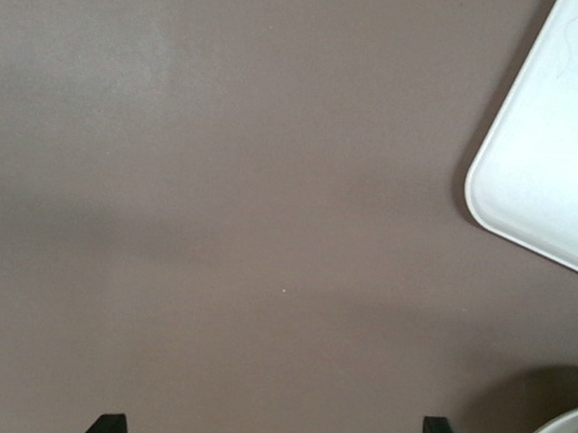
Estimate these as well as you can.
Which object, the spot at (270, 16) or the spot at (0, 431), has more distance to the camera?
spot at (0, 431)

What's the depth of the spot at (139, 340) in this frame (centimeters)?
39.8

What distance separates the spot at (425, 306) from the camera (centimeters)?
38.1

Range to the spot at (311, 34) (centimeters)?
35.3

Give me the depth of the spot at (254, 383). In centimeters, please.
39.9

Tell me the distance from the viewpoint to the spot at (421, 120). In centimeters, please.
35.9

